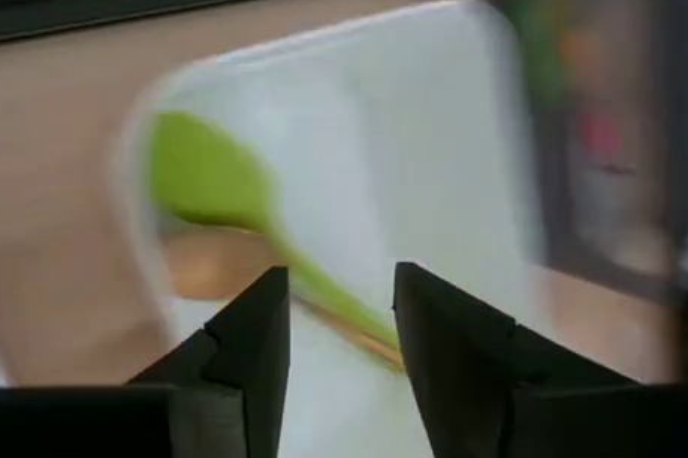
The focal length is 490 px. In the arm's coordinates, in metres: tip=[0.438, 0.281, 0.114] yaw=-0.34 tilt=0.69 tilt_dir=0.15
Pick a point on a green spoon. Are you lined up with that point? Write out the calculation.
Green spoon: at (214, 184)
Going straight down, the gripper lands at: (170, 235)
Error right in the picture ≈ 0.014 m
Error up in the picture ≈ 0.020 m
Picture right, in the arm's axes = (cos(yaw), sin(yaw)) = (cos(-0.34), sin(-0.34)) = (0.943, -0.333)
Picture up, in the arm's axes = (-sin(yaw), cos(yaw)) = (0.333, 0.943)
Move = error right * picture right + error up * picture up = 0.014 * (0.943, -0.333) + 0.020 * (0.333, 0.943) = (0.020, 0.014) m
New position = tip + move = (0.438, 0.281) + (0.020, 0.014) = (0.458, 0.295) m
Distance to move = sqrt(0.020^2 + 0.014^2) = 0.024 m
Lined up (within 0.02 m)? 0.024 >= 0.02, so no
